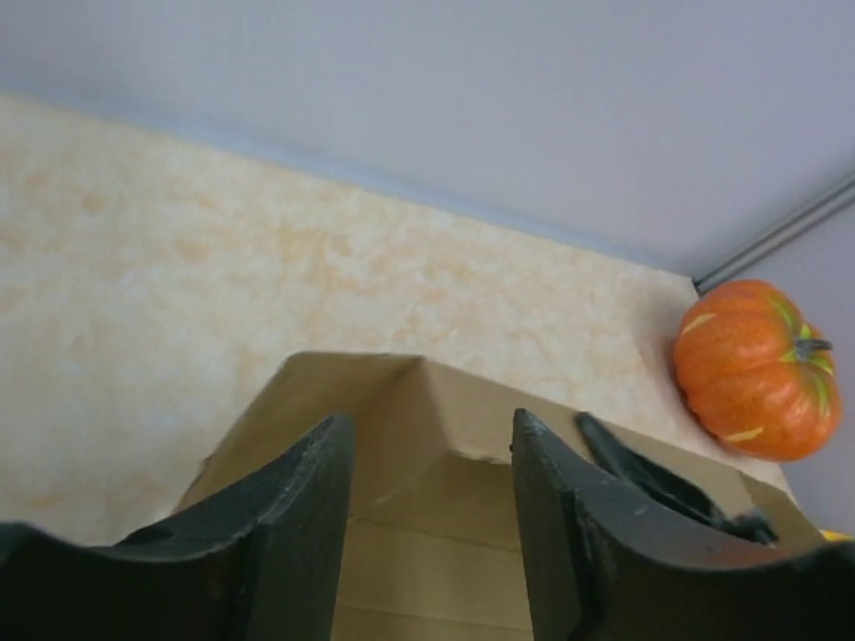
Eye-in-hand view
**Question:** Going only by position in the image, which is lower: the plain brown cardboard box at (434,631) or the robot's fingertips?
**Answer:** The plain brown cardboard box at (434,631) is lower in the image.

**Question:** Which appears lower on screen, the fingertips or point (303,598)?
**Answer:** In the camera image, point (303,598) appears lower than the fingertips.

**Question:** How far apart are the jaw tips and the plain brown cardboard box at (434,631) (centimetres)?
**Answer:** The gap between the jaw tips and the plain brown cardboard box at (434,631) is about 31.9 centimetres.

